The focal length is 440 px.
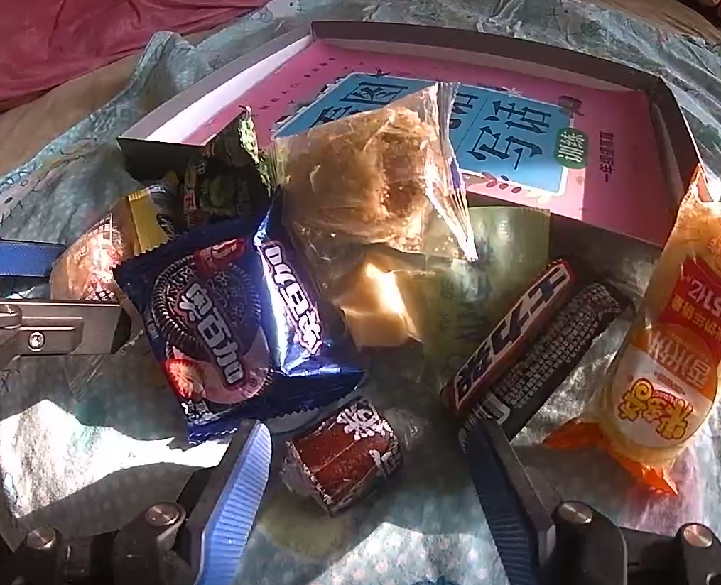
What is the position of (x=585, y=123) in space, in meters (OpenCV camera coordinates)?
(0.147, -0.113, 0.245)

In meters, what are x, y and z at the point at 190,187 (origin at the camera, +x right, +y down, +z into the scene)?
(-0.071, -0.044, 0.169)

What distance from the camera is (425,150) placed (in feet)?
0.405

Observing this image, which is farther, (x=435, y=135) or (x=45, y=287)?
(x=45, y=287)

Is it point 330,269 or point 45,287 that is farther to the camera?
point 45,287

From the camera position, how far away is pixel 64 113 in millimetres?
378

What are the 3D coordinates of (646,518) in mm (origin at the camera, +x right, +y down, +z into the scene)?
(90, 70, 102)

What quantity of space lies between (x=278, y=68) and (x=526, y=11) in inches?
14.60

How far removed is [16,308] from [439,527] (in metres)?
0.149

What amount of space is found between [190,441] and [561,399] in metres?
0.128

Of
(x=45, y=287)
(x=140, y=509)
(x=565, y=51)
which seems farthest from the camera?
(x=565, y=51)

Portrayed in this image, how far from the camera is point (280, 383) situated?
12.6cm

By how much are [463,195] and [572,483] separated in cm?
9.7

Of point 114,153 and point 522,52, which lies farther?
point 522,52

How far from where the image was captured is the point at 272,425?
0.458 feet

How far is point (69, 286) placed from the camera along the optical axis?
151 millimetres

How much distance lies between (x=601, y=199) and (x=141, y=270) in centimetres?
20.6

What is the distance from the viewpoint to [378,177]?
0.125m

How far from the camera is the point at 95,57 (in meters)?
0.494

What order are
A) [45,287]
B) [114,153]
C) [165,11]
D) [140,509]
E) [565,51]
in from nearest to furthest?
1. [140,509]
2. [45,287]
3. [114,153]
4. [565,51]
5. [165,11]

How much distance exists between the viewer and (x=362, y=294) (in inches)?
5.51

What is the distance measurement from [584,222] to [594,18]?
1.671 ft

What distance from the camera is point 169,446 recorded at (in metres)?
0.137
